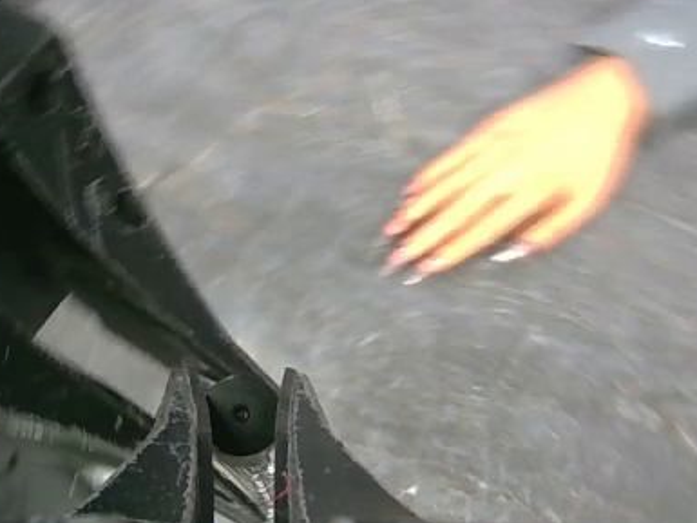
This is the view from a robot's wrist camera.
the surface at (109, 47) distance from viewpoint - 519 millimeters
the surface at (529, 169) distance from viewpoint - 452 millimeters
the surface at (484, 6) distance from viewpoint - 526 millimeters
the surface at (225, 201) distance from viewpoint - 480 millimeters
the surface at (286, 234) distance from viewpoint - 472 millimeters
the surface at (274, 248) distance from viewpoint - 469 millimeters
